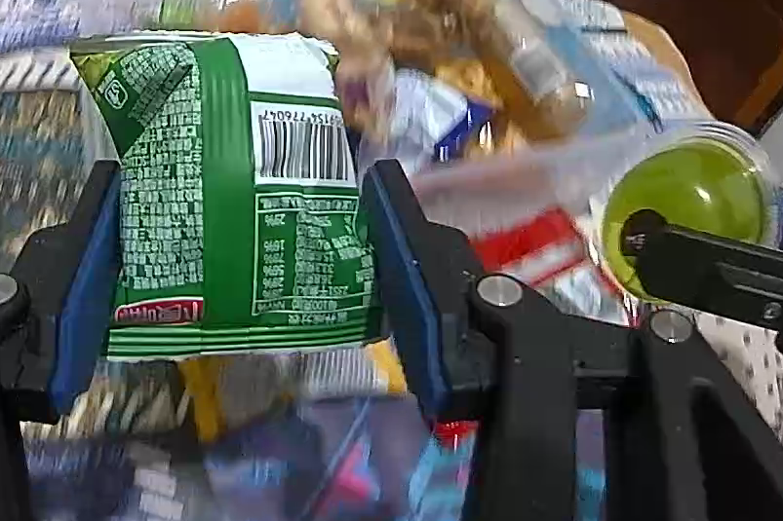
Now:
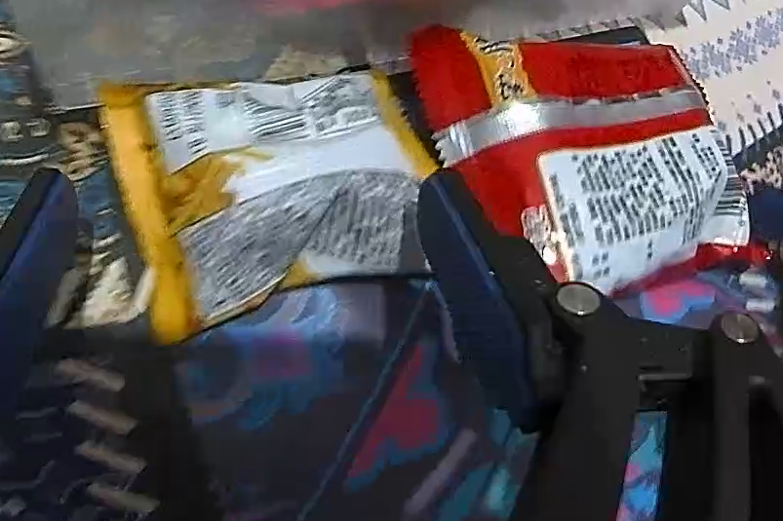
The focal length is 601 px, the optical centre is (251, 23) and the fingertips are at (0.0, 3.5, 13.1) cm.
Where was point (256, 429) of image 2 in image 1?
[257, 489]
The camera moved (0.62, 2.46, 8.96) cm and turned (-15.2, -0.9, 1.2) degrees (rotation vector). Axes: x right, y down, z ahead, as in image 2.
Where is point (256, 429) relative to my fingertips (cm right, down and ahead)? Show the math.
In image 1: (257, 489)
Lens distortion: too large to triangulate
Depth ≈ 11.2 cm
Right of the camera ≈ 0.1 cm
Down from the camera ≈ 9.1 cm
From the fingertips = (right, down, depth) - fingertips = (0.1, 9.1, 11.2) - (0.0, 3.5, 13.1) = (0.1, 5.6, -1.9) cm
If I closed now, would that point be between the fingertips? no
